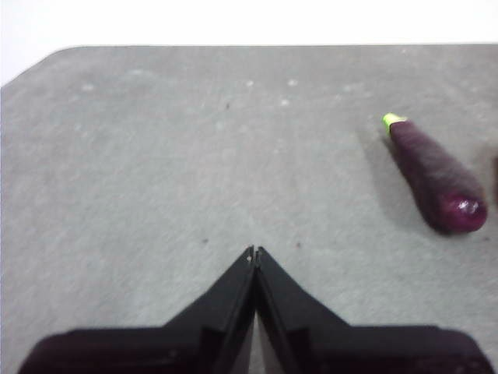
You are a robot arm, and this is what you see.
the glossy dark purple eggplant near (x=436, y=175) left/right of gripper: Right.
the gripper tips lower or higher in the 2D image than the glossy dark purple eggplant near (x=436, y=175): Lower.
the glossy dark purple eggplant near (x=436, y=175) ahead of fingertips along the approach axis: 16 cm.
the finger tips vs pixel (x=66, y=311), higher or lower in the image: Higher.
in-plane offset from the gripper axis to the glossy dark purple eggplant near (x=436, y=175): 15 cm to the right, then 2 cm down.
